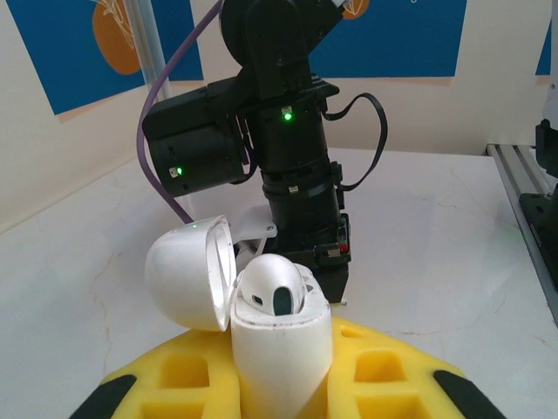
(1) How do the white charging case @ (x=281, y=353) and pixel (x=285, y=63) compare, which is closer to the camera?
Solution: the white charging case @ (x=281, y=353)
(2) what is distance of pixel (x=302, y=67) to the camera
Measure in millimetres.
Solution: about 209 mm
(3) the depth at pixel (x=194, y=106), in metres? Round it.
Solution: about 0.23 m
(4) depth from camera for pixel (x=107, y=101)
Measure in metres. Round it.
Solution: about 0.71 m
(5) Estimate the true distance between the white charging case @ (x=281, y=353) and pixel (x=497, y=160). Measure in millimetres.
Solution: about 661 mm
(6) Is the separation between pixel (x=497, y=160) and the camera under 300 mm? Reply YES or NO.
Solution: NO
